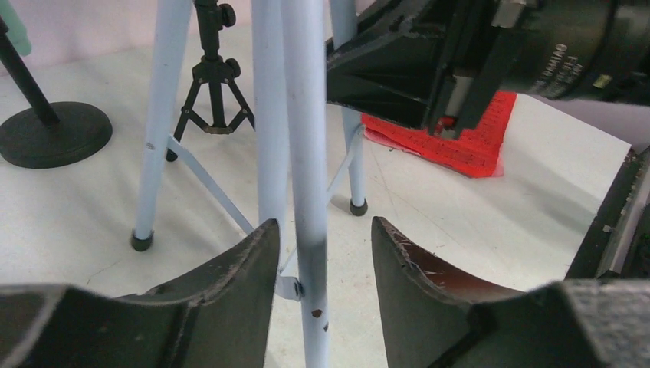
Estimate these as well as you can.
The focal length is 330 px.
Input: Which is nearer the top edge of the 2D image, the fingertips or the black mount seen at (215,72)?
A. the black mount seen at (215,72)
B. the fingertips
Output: A. the black mount seen at (215,72)
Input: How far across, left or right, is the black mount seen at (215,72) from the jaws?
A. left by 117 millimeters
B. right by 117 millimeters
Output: A. left by 117 millimeters
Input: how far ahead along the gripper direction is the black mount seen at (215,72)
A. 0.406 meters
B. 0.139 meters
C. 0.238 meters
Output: C. 0.238 meters
